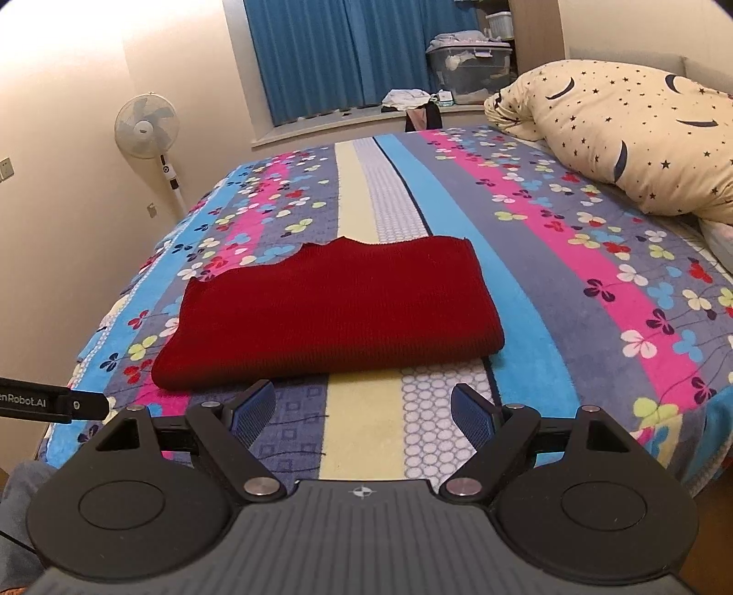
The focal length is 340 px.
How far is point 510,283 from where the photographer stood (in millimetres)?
543

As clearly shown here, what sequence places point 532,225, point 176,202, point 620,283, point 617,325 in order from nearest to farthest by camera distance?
1. point 617,325
2. point 620,283
3. point 532,225
4. point 176,202

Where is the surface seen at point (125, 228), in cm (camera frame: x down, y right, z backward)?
(-48.3, -145.9, -171.4)

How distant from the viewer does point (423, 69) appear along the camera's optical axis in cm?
229.4

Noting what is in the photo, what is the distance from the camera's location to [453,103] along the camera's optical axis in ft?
6.81

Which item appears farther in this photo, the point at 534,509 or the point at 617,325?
the point at 617,325

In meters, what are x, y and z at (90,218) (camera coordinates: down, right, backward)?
(-0.485, -1.490, -1.402)

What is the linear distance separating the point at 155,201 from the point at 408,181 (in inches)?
76.51

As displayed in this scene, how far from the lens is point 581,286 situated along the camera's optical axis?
1.668 ft

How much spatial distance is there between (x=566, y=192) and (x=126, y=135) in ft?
7.56

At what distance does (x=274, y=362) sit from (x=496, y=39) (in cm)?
267.9

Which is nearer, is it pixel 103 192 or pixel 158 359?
pixel 158 359

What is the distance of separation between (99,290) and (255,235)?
4.174 feet

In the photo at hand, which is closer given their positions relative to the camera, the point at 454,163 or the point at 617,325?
the point at 617,325

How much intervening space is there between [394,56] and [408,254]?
255.5 cm

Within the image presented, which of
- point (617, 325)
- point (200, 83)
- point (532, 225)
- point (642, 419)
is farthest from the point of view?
point (200, 83)

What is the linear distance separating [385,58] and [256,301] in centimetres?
265.3

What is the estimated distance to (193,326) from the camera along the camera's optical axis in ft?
1.69

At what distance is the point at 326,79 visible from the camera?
92.68 inches

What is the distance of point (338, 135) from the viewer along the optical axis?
2108 millimetres

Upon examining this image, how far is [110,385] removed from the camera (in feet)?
1.61

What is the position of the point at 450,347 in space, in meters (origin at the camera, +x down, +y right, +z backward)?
(0.051, 0.109, -0.418)

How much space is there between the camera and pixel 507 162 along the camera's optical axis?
1085 millimetres
